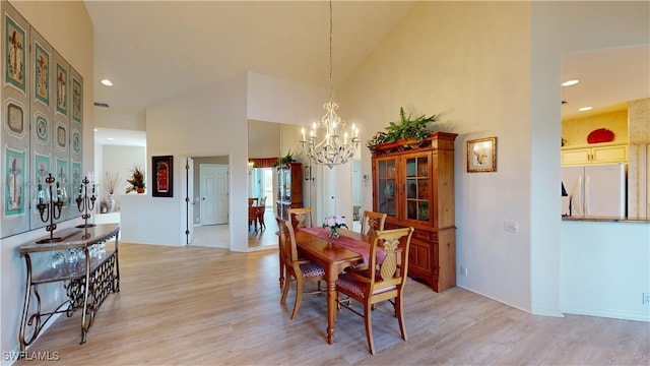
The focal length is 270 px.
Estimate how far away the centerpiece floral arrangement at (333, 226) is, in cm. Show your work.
Edges: (322, 226), (348, 226)
Actual size ≈ 29.2 cm
Size in the image = 348 - 322 = 26 px
Distance = focal length × actual size / size in the image = 270 × 29.2 / 26 = 303.2 cm
